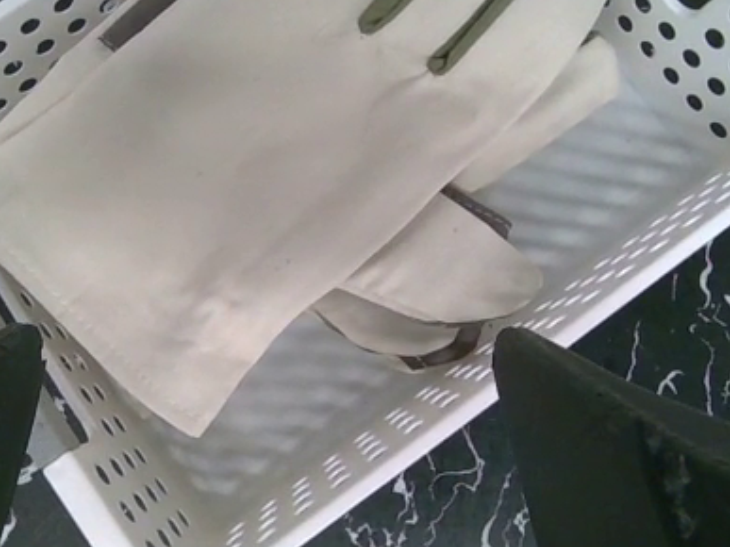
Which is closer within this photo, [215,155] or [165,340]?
[165,340]

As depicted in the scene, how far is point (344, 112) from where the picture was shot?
0.951 feet

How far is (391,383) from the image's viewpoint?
314 mm

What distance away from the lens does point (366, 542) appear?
12.19 inches

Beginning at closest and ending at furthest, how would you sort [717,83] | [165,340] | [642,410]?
[642,410]
[165,340]
[717,83]

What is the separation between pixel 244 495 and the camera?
0.304m

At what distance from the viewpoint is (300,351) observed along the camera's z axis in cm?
31.7

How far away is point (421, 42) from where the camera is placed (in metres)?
0.298

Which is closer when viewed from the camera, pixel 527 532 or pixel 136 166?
pixel 136 166

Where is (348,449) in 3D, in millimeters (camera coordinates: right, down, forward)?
(-7, 67, 287)

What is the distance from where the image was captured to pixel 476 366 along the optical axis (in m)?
0.273

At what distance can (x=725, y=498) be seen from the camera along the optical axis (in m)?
0.080

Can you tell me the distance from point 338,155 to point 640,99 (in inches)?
5.80

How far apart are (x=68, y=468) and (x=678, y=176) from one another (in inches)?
10.76

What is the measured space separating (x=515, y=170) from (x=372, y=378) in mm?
110

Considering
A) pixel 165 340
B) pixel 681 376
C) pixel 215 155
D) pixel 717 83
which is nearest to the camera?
pixel 165 340

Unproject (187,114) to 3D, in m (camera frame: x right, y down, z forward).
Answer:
(-0.067, -0.060, 0.271)

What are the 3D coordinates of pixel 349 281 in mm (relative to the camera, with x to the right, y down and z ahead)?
(-6, 3, 271)

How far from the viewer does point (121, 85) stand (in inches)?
9.99

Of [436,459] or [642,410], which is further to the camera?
[436,459]

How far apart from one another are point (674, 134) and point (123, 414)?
0.866ft

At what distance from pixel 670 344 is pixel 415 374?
112 millimetres

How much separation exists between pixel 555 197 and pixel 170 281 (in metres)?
0.172
